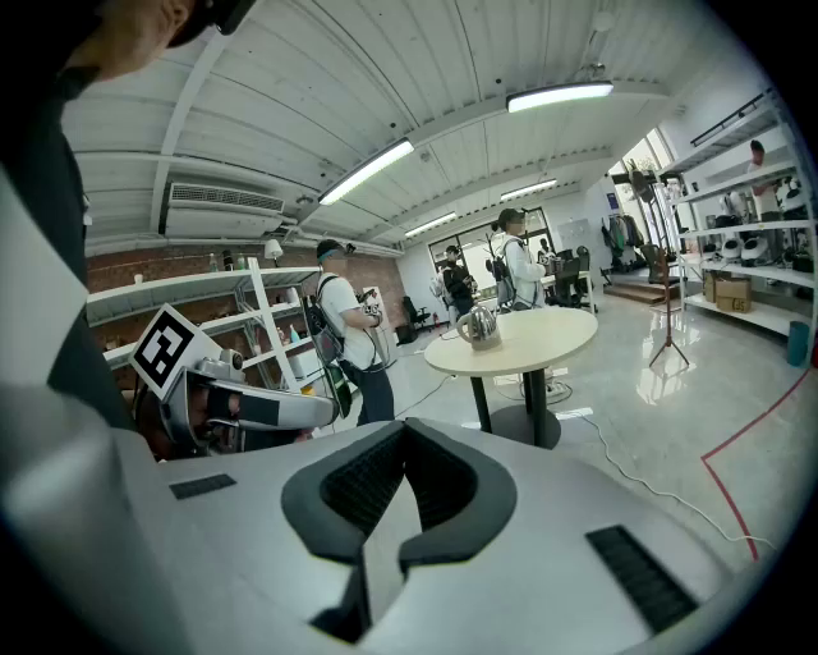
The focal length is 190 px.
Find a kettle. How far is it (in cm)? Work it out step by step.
Position in the image: (483, 330)
Edges: (469, 341), (494, 316)
Size in pixels = sqrt((494 - 469)^2 + (341 - 316)^2) = 35 px
Real size: about 17.3 cm
Distance = focal length * real size / size in pixels = 190 * 17.3 / 35 = 93.9 cm
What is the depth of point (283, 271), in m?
2.003
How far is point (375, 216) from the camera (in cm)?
363.4
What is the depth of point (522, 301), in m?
1.591
